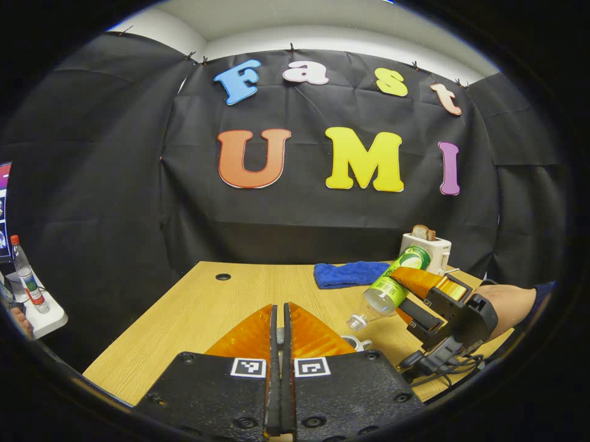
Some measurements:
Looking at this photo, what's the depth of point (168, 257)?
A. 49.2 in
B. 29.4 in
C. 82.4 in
B
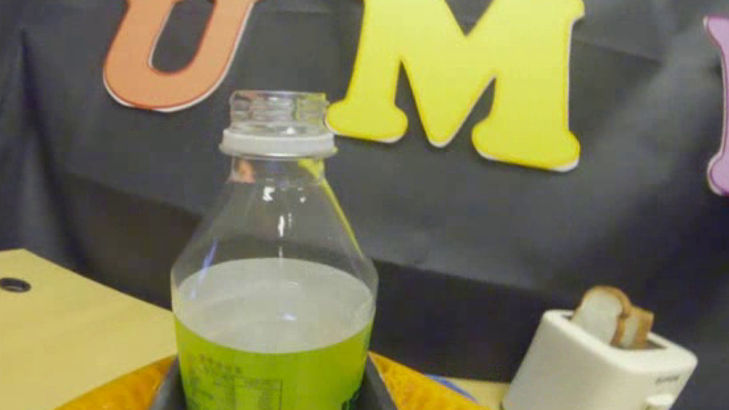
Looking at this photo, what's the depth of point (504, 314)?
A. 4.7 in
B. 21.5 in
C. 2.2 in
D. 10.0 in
B
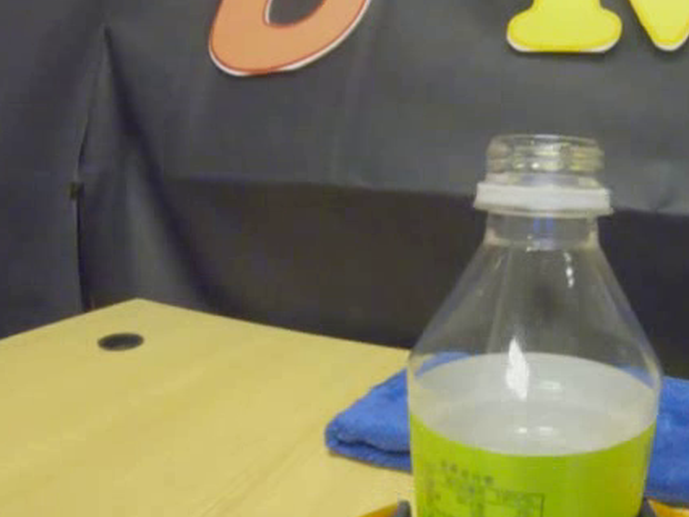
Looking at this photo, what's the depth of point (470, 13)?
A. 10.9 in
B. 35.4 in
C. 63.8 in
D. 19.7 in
D
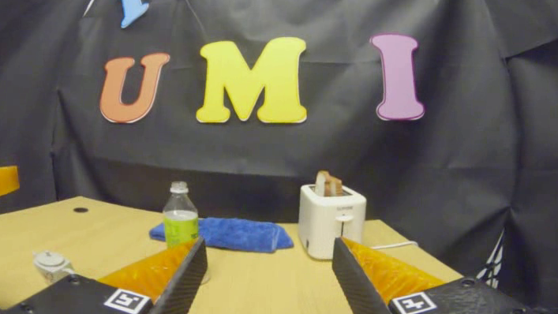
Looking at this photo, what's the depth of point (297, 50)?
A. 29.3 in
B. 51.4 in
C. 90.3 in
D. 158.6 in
A
